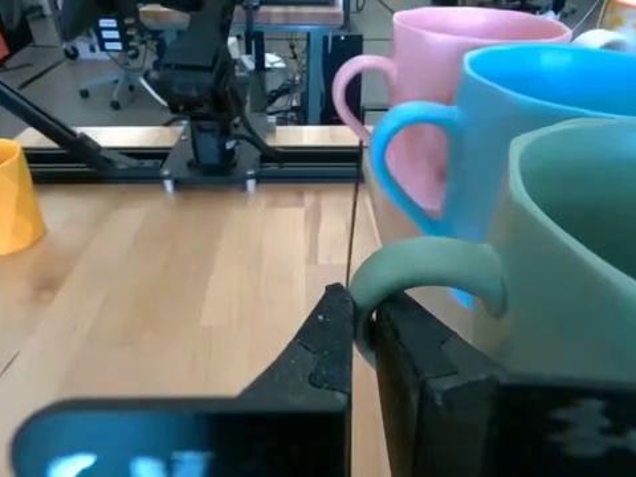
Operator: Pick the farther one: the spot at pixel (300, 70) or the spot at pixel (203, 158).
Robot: The spot at pixel (300, 70)
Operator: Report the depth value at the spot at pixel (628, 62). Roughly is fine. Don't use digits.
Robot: Eighteen centimetres
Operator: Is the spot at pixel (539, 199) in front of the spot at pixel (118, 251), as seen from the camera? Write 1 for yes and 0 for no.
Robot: 1
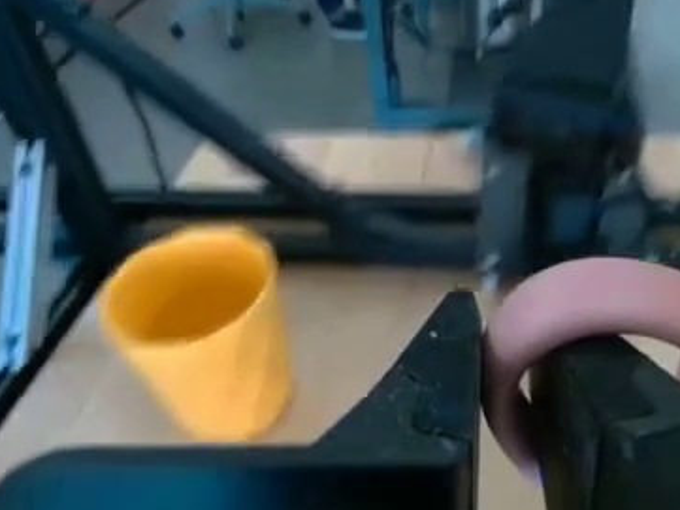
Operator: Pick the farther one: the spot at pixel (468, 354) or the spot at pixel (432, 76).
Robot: The spot at pixel (432, 76)
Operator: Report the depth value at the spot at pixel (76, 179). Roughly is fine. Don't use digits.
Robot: Forty-six centimetres
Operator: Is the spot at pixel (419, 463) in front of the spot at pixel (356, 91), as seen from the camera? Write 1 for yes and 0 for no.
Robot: 1
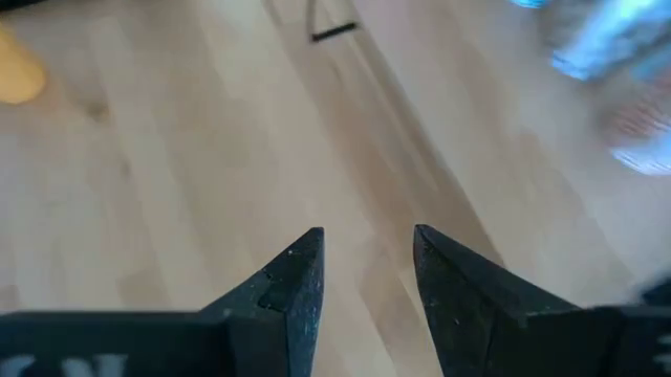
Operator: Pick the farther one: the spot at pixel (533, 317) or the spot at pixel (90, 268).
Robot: The spot at pixel (90, 268)
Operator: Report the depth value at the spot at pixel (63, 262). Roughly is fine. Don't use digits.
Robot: Thirty-seven centimetres
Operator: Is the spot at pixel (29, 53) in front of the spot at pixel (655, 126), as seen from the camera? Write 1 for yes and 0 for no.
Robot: 0
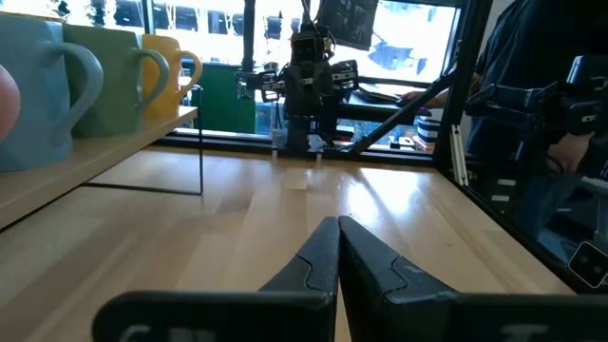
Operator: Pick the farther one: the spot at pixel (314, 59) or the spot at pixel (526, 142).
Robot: The spot at pixel (526, 142)
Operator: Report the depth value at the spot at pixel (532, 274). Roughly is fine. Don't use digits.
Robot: Forty centimetres
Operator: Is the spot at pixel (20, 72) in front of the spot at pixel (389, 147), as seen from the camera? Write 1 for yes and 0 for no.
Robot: 1
